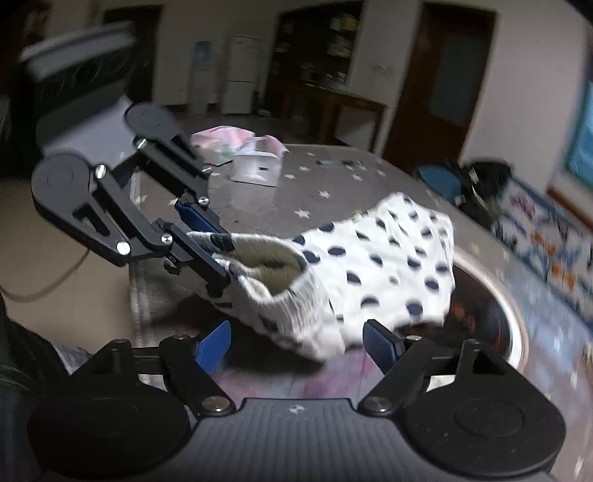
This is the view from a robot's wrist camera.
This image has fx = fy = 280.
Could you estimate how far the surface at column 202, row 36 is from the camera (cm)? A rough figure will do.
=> 322
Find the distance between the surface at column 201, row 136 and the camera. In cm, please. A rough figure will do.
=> 51
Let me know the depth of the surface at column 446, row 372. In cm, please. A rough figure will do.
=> 8
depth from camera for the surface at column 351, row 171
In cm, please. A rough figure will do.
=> 64
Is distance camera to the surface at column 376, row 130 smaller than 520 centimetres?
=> Yes.
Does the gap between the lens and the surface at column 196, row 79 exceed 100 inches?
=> Yes.
